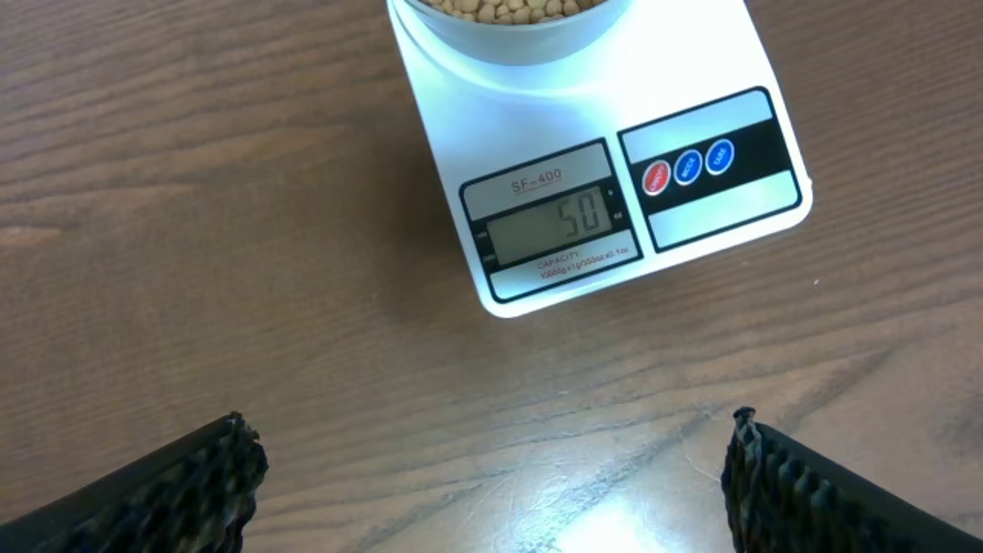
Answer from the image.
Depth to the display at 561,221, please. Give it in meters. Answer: Roughly 0.217 m from the viewpoint.
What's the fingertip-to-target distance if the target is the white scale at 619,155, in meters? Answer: 0.158 m from the fingertips.
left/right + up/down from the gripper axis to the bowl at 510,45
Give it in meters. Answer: Move the gripper 0.006 m right and 0.069 m up.
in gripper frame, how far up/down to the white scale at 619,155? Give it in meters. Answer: The gripper's vertical error to the white scale at 619,155, expressed in its own frame, is 0.025 m up.
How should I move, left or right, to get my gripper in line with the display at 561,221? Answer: Right.
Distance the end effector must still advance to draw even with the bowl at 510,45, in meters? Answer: 0.131 m along the approach axis.
